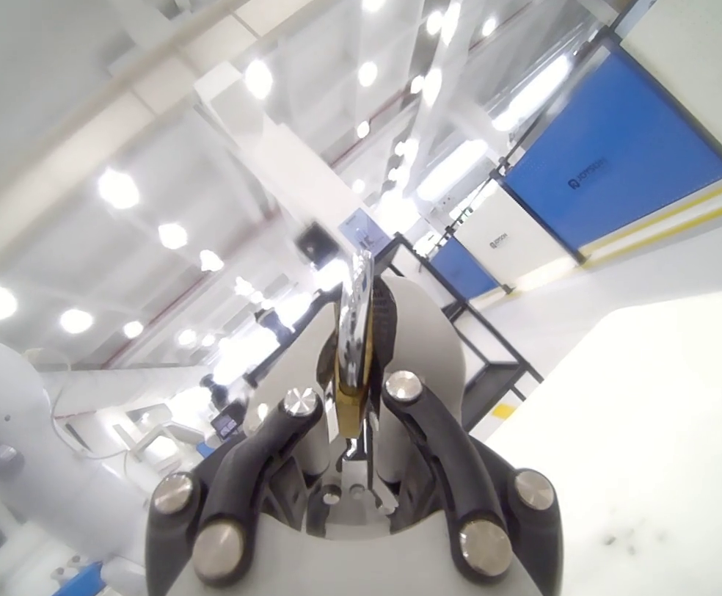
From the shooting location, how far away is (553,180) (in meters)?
2.632

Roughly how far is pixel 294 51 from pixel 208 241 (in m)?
2.718

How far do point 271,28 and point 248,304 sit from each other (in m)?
4.371

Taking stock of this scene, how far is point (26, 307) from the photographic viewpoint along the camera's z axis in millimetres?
3652

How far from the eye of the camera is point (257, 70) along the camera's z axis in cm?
353.9

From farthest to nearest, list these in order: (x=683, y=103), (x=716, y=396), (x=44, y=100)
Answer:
(x=44, y=100)
(x=683, y=103)
(x=716, y=396)

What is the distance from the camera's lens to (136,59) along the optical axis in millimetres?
2813

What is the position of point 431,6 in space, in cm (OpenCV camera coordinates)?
(86.9, -361.3, 432.6)

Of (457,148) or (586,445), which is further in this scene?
(457,148)

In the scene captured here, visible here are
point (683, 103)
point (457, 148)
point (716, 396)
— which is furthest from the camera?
point (457, 148)

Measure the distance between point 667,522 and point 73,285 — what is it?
16.908 feet

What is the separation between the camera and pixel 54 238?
3.363 metres

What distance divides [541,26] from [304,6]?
4.331 m

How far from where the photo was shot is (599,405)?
0.455 metres

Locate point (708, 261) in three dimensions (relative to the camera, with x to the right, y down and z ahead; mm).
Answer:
(1637, -174, 1555)

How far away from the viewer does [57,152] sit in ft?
9.027

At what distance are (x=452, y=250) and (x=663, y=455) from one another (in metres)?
4.099

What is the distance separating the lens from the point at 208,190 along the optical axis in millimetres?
4434

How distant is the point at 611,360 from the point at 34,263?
15.173ft

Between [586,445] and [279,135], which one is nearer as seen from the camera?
[586,445]

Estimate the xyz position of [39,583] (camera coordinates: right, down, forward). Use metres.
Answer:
(-3.404, 3.003, 3.325)

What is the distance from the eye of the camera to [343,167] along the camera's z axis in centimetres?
560.8

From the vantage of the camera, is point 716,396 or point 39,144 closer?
point 716,396
